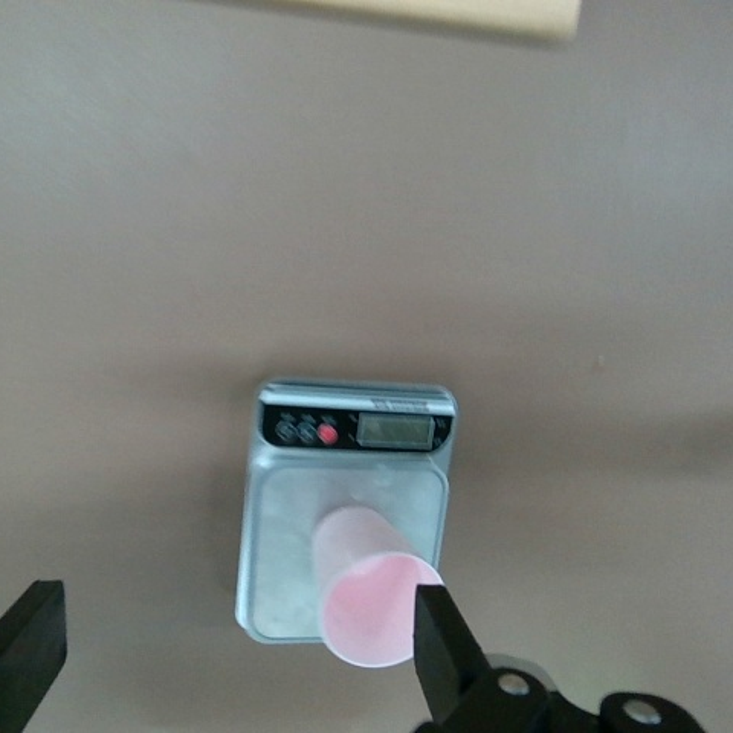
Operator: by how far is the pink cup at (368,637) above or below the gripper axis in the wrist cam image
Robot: Down: 4.4 inches
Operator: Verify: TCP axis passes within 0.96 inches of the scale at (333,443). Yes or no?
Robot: No
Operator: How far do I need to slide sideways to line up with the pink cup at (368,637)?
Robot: Right: 2.5 inches
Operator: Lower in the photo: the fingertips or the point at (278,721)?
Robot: The point at (278,721)
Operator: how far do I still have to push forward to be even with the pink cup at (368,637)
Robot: 7.0 inches
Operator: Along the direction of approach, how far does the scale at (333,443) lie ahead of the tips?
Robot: 9.4 inches
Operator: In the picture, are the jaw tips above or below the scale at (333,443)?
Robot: Below
